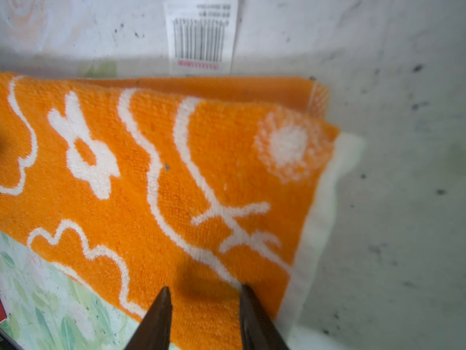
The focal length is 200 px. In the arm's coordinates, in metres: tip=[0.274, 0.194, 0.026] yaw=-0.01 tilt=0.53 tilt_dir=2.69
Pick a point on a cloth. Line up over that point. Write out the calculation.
Cloth: at (155, 187)
Spot straight below the gripper: (208, 289)
Error right in the image ~ -0.027 m
Error up in the image ~ 0.048 m
Image right, in the arm's axes = (cos(yaw), sin(yaw)) = (cos(-0.01), sin(-0.01)) = (1.000, -0.010)
Image up, in the arm's axes = (-sin(yaw), cos(yaw)) = (0.010, 1.000)
Move = error right * image right + error up * image up = -0.027 * (1.000, -0.010) + 0.048 * (0.010, 1.000) = (-0.027, 0.048) m
New position = tip + move = (0.274, 0.194) + (-0.027, 0.048) = (0.247, 0.242) m
Length of the move = sqrt((-0.027)**2 + 0.048**2) = 0.055 m
Lined up before the move (within 0.02 m)? 0.055 >= 0.02, so no
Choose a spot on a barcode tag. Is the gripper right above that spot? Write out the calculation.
Barcode tag: at (200, 21)
Spot straight below the gripper: (208, 289)
Error right in the image ~ -0.009 m
Error up in the image ~ 0.114 m
Image right, in the arm's axes = (cos(yaw), sin(yaw)) = (cos(-0.01), sin(-0.01)) = (1.000, -0.010)
Image up, in the arm's axes = (-sin(yaw), cos(yaw)) = (0.010, 1.000)
Move = error right * image right + error up * image up = -0.009 * (1.000, -0.010) + 0.114 * (0.010, 1.000) = (-0.008, 0.114) m
New position = tip + move = (0.274, 0.194) + (-0.008, 0.114) = (0.266, 0.308) m
Length of the move = sqrt((-0.008)**2 + 0.114**2) = 0.114 m
Lined up (within 0.02 m)? 0.114 >= 0.02, so no
